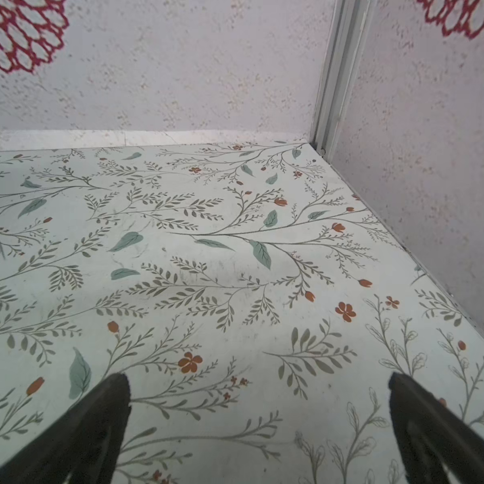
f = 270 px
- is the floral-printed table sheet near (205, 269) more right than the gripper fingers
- no
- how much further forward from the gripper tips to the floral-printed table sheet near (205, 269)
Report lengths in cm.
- 14.3 centimetres
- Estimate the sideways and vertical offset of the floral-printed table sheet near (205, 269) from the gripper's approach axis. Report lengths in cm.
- 4.7 centimetres to the left, 4.8 centimetres down
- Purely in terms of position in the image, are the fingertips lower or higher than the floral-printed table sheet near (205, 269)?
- lower
